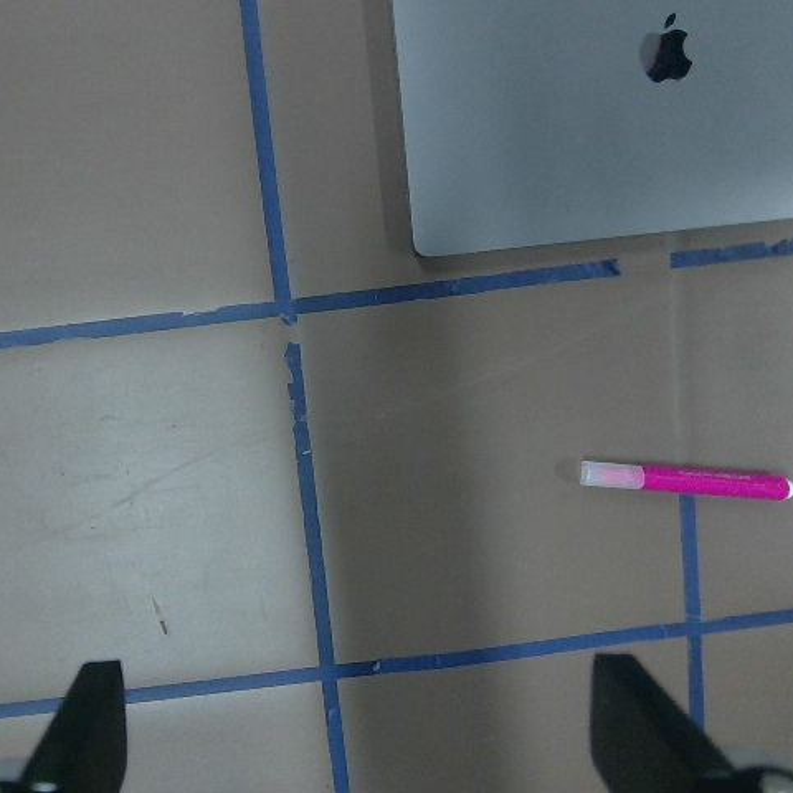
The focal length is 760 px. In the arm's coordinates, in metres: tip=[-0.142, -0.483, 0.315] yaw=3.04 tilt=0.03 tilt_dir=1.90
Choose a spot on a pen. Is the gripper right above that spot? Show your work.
Pen: pixel (686, 479)
Going straight down, the gripper lands at: (308, 425)
Offset right in the image ≈ 0.236 m
Offset up in the image ≈ -0.036 m
Image right, in the arm's axes = (cos(yaw), sin(yaw)) = (cos(3.04), sin(3.04)) = (-0.995, 0.101)
Image up, in the arm's axes = (-sin(yaw), cos(yaw)) = (-0.101, -0.995)
Move = offset right · image right + offset up · image up = 0.236 · (-0.995, 0.101) + (-0.036) · (-0.101, -0.995) = (-0.231, 0.060) m
New position = tip + move = (-0.142, -0.483) + (-0.231, 0.060) = (-0.373, -0.423) m
Distance to move = √((-0.231)² + 0.060²) = 0.239 m
Lined up (within 0.02 m)? 0.239 ≥ 0.02, so no
